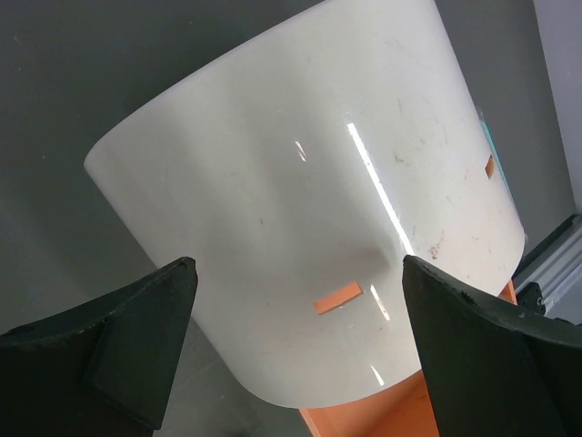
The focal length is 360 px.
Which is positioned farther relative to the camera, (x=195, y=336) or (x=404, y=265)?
(x=195, y=336)

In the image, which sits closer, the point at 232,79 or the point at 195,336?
the point at 232,79

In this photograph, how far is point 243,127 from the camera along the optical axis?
13.1 cm

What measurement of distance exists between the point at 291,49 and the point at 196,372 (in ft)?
1.151

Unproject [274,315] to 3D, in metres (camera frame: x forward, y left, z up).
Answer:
(0.162, 0.010, -0.044)

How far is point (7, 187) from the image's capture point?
0.960 feet

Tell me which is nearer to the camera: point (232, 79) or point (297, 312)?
point (232, 79)

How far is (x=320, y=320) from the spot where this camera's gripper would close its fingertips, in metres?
0.030

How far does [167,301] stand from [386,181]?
0.097m

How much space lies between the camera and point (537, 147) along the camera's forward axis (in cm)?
61.0

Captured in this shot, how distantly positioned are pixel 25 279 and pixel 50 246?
34mm

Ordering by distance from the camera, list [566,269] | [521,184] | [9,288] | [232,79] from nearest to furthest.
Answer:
[232,79]
[9,288]
[521,184]
[566,269]

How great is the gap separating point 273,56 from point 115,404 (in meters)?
0.118

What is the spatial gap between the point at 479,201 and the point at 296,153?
104 mm

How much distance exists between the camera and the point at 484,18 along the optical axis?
0.523 metres

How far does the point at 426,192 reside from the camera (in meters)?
0.159

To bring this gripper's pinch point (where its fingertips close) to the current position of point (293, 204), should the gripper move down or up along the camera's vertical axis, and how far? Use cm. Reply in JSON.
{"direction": "up", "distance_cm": 2.5}

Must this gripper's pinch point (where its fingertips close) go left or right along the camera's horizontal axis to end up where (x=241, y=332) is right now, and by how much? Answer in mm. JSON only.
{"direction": "left", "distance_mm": 28}

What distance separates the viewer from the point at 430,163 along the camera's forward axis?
0.524 ft

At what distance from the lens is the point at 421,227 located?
0.159 metres

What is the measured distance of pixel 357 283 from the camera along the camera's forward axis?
15.5cm

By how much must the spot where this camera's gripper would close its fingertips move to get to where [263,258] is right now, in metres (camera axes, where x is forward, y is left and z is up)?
(0.001, 0.015, 0.003)

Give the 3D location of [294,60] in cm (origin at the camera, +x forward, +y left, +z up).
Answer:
(13.0, 0.1, 5.8)

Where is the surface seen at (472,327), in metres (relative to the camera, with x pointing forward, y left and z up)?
(0.086, -0.043, -0.026)

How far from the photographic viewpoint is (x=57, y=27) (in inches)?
11.73

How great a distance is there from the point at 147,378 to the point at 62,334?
42mm

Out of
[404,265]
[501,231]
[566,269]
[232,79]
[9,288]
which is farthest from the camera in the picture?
[566,269]
